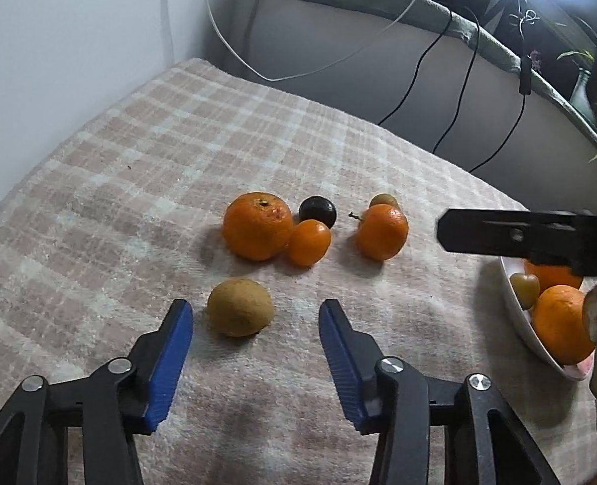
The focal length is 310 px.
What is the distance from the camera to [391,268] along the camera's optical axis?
212 millimetres

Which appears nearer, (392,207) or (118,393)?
(118,393)

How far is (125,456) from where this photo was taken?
0.04 meters

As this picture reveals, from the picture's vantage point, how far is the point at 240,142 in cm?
24.8

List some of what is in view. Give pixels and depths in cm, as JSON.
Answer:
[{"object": "pink checked cloth", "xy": [161, 154], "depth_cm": 20.8}, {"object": "brown kiwi", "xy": [240, 307], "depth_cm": 12.9}, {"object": "small tangerine", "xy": [309, 241], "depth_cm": 17.8}, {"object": "dark plum", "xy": [317, 210], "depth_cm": 20.1}]

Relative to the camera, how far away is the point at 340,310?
10.8 centimetres

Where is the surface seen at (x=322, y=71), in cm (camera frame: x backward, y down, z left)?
(-45.5, -28.0, -4.7)

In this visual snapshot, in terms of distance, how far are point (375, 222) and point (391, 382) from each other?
134 millimetres

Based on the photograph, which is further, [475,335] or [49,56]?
[475,335]

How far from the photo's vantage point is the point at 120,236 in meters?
0.15

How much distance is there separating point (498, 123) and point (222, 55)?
0.50 m

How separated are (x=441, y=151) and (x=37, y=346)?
59.6cm

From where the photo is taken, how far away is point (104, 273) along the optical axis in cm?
13.5

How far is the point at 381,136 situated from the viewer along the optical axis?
1.118 feet

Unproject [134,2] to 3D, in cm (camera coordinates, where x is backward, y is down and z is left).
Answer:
(-18.1, -21.2, 13.6)

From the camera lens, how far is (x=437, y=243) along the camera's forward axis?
24.8 centimetres

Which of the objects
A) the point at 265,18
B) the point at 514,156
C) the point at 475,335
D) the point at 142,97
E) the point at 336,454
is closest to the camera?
the point at 336,454

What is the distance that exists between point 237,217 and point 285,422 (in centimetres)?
10.6
